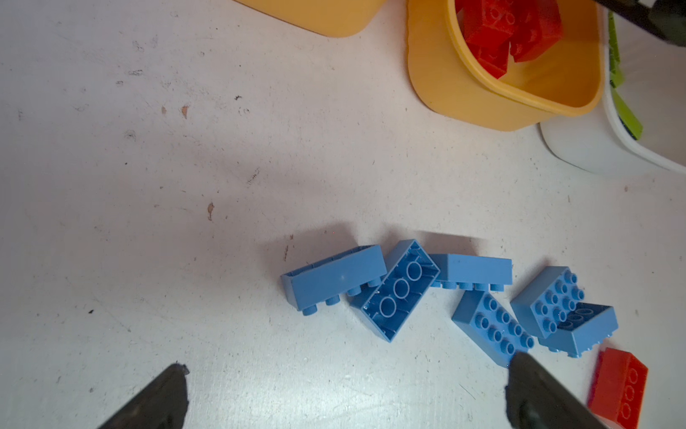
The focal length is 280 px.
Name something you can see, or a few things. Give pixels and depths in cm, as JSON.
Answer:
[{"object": "table", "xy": [91, 192], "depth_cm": 15.5}]

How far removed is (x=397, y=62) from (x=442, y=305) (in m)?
0.20

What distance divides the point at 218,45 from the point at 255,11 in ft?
0.13

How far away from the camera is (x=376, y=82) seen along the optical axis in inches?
9.58

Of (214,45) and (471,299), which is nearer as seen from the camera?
(214,45)

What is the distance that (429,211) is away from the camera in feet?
0.81

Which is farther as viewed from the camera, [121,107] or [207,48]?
[207,48]

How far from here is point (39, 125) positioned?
14.9 cm

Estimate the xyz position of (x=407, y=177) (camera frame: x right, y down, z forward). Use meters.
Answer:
(0.054, -0.029, 0.244)

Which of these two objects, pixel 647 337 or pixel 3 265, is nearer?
pixel 3 265

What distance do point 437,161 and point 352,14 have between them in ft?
0.42

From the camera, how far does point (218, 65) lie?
19.3 cm

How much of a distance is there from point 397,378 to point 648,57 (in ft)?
1.51

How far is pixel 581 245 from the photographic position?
12.67 inches

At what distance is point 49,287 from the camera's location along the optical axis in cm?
14.2

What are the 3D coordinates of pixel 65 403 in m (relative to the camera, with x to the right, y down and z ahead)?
(-0.148, 0.094, 0.138)

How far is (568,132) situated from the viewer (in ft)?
0.95

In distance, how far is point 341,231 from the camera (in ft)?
0.70
